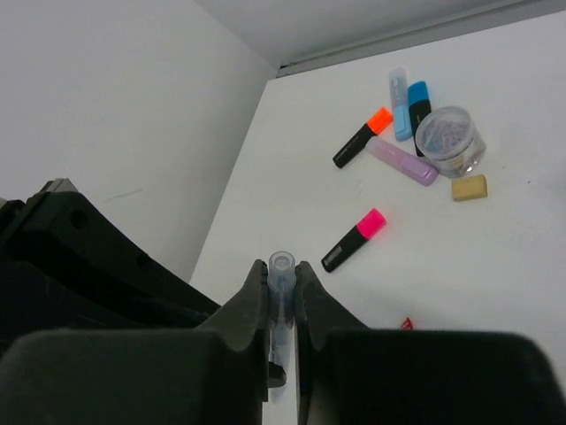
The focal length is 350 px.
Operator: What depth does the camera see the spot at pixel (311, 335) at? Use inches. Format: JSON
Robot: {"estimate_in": 2.9}
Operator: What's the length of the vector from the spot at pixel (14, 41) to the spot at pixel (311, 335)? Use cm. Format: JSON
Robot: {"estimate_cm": 74.0}
